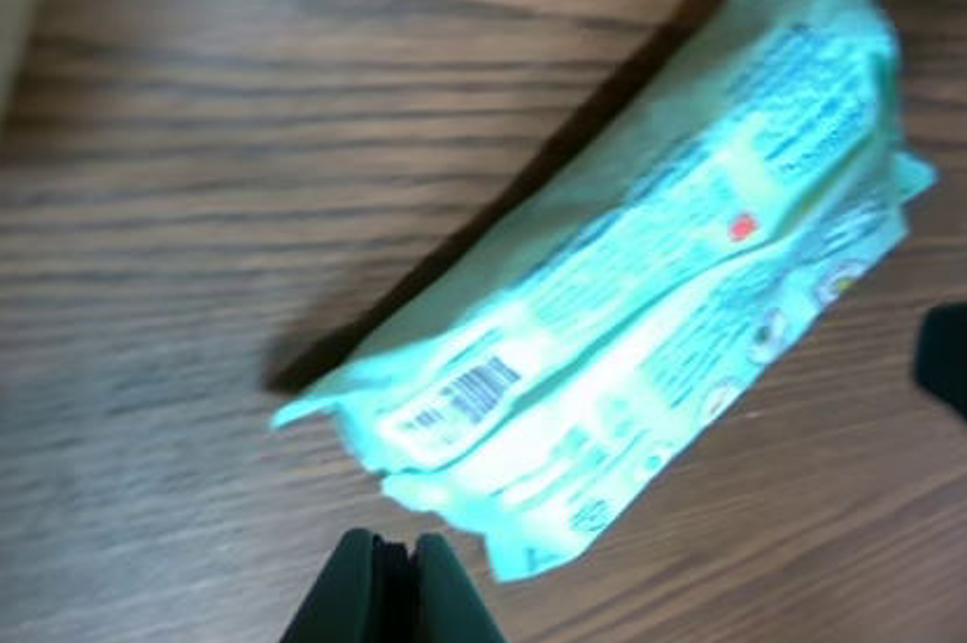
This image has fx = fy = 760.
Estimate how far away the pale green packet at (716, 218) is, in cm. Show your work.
True size ≈ 12.3 cm
Opposite edges: (405, 504), (896, 54)
Apparent size = √((896 - 405)² + (504 - 54)²) = 666 px
Distance from the camera = focal length × true size / apparent size = 760 × 12.3 / 666 = 14.0 cm
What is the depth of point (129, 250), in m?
0.122
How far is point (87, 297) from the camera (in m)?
0.123
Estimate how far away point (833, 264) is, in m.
0.156
